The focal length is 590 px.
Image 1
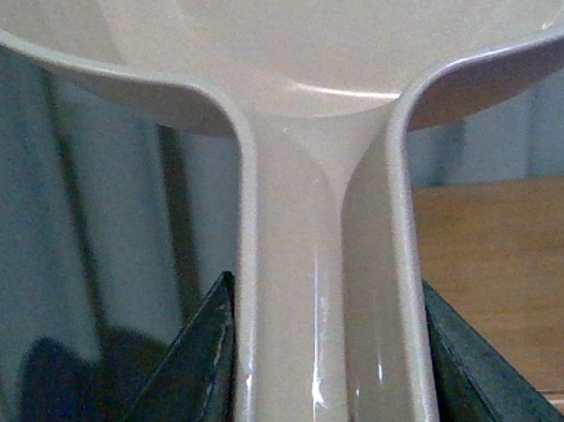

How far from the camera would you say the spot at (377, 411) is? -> 82mm
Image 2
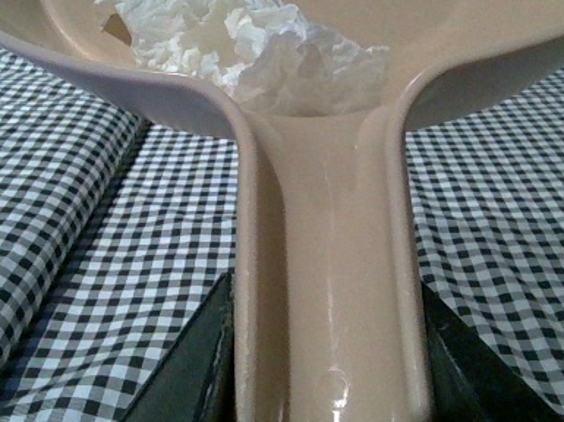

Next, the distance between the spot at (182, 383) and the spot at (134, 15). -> 125mm
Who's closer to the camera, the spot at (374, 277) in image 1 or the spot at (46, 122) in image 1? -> the spot at (374, 277) in image 1
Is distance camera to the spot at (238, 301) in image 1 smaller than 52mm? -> no
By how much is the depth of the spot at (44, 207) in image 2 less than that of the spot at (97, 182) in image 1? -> 148mm
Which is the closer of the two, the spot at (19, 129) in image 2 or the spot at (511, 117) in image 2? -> the spot at (19, 129) in image 2
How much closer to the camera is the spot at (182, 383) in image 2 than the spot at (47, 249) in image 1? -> 665mm
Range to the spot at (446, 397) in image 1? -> 78mm
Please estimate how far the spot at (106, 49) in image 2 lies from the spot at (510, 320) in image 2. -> 429mm
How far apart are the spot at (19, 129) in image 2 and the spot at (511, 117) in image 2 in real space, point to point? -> 660mm
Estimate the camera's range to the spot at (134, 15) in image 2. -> 165mm
